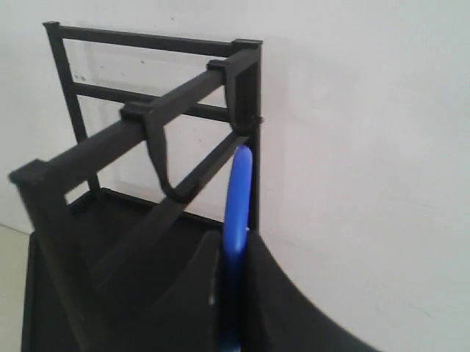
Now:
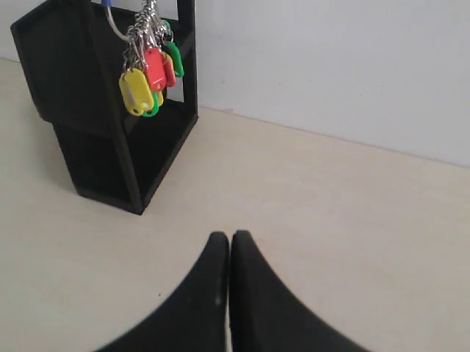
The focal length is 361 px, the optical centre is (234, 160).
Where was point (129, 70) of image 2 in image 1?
out of view
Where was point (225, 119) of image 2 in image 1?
hidden
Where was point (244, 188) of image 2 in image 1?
out of view
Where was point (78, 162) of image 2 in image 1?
out of view
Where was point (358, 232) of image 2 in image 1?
out of view
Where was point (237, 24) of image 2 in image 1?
[315, 227]
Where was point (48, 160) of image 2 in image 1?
out of view
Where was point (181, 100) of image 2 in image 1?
hidden
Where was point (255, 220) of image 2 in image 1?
out of view
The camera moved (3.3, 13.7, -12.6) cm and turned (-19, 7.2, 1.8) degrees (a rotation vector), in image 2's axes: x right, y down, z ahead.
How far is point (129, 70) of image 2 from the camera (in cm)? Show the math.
Same point in image 1: out of view, so can't triangulate
Depth by eye ≈ 37.1 cm
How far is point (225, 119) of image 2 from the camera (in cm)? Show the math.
Same point in image 1: hidden, so can't triangulate
Depth by eye ≈ 67.5 cm
